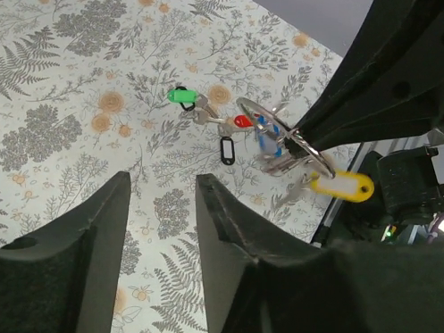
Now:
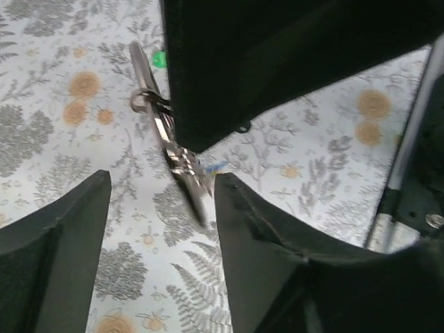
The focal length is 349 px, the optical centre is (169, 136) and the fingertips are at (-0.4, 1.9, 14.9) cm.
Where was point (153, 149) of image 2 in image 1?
[158, 163]
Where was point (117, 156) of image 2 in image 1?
[130, 163]
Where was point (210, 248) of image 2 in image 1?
[191, 246]
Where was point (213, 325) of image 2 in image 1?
[185, 302]
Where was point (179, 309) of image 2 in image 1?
[161, 287]
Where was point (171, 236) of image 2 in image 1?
[163, 231]
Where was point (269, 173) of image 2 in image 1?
[242, 198]
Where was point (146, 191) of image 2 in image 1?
[149, 194]
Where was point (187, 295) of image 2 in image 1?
[168, 278]
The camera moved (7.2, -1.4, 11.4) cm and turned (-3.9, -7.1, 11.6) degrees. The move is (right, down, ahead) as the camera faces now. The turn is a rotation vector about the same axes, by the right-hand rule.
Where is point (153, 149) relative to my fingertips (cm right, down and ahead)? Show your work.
In image 1: (158, 163)
Lens distortion: small
With the camera's turn undone = (158, 163) rotated by (3.9, 7.1, -11.6) degrees = (204, 137)
Shift in x = 204 - 153 = 51 px
Pixels from centre = 204 - 169 = 35 px
Depth = (focal length · move right - pixels from centre · move ahead) / shift = (349 · 7.2 - 35 · 11.4) / 51 = (2512.8 - 399) / 51 = 2113.8 / 51 = 41.4 cm
Right of the camera = (x - centre x) · depth / focal length = (153 - 169) · 41.4 / 349 = -1.9 cm
Down from the camera = (y - centre y) · depth / focal length = (149 - 136) · 41.4 / 349 = 1.5 cm
Offset = (right, down, depth) - fingertips = (-1.9, 1.5, 41.4) - (-0.4, 1.9, 14.9) = (-1.5, -0.4, 26.5) cm
Between the fingers? no
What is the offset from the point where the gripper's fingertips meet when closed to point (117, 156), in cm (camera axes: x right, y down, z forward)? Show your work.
In image 1: (130, 163)
Lens distortion: small
With the camera's turn undone = (130, 163) rotated by (3.9, 7.1, -11.6) degrees = (177, 142)
Shift in x = 177 - 117 = 60 px
Pixels from centre = 177 - 169 = 8 px
Depth = (focal length · move right - pixels from centre · move ahead) / shift = (349 · 7.2 - 8 · 11.4) / 60 = (2512.8 - 91.2) / 60 = 2421.6 / 60 = 40.4 cm
Right of the camera = (x - centre x) · depth / focal length = (117 - 169) · 40.4 / 349 = -6.0 cm
Down from the camera = (y - centre y) · depth / focal length = (156 - 136) · 40.4 / 349 = 2.3 cm
Offset = (right, down, depth) - fingertips = (-6.0, 2.3, 40.4) - (-0.4, 1.9, 14.9) = (-5.6, 0.4, 25.5) cm
Between the fingers? no
